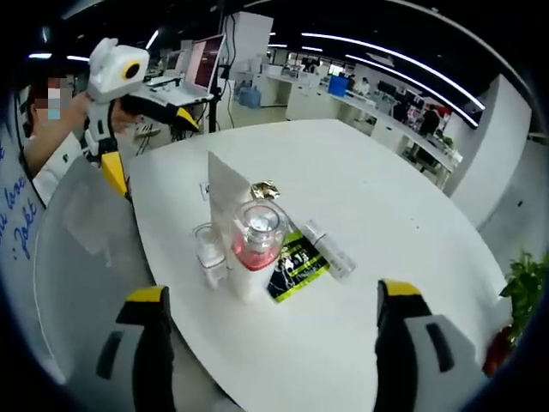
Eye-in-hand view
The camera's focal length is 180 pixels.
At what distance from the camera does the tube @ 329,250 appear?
28.8 centimetres
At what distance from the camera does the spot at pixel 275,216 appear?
13.7 centimetres
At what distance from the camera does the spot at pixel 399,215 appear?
43.3 centimetres
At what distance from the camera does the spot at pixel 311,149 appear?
60.6 centimetres
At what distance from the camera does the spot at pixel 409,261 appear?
31.8 centimetres
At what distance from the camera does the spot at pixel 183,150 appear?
48.5 centimetres
